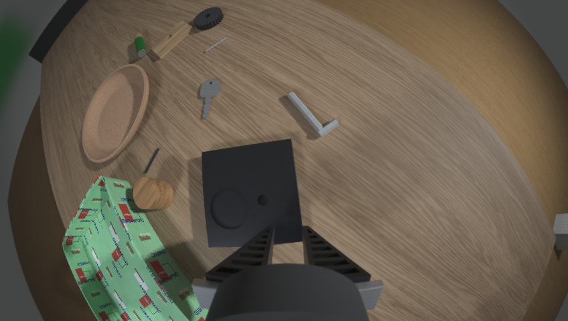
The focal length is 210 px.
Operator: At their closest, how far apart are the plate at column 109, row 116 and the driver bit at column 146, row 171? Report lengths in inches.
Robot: 1.6
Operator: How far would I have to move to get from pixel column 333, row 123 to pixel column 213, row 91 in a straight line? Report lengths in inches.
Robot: 5.8
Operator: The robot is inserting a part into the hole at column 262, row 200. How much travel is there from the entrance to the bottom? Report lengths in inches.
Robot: 0.3
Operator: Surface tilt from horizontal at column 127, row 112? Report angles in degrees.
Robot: 0
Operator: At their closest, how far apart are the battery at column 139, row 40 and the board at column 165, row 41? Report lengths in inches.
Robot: 0.4
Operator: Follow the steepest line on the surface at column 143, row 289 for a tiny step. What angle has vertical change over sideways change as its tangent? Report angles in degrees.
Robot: 0
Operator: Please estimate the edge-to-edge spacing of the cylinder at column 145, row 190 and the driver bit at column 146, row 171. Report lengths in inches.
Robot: 0.8
